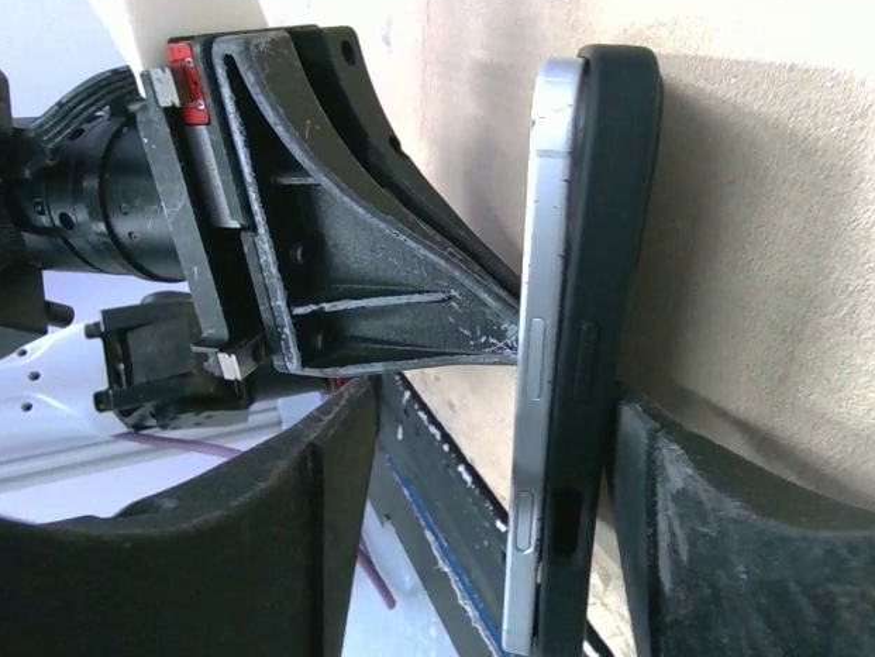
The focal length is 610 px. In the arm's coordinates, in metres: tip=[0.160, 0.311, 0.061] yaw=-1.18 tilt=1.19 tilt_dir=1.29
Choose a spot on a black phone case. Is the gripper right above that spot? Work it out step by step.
Black phone case: at (622, 85)
Going straight down, the gripper lands at: (648, 360)
Gap right in the picture ≈ 0.030 m, after correcting for the viewing angle (in raw pixels, the point is left of the landing spot)
Gap up in the picture ≈ 0.068 m
Picture right, in the arm's axes = (cos(yaw), sin(yaw)) = (cos(-1.18), sin(-1.18)) = (0.381, -0.925)
Picture up, in the arm's axes = (-sin(yaw), cos(yaw)) = (0.925, 0.381)
Move = gap right * picture right + gap up * picture up = 0.030 * (0.381, -0.925) + 0.068 * (0.925, 0.381) = (0.074, -0.002) m
Goal = tip + move = (0.160, 0.311) + (0.074, -0.002) = (0.234, 0.309) m
Length of the move = sqrt(0.074^2 + (-0.002)^2) = 0.074 m
Lined up (within 0.02 m)? 0.074 >= 0.02, so no
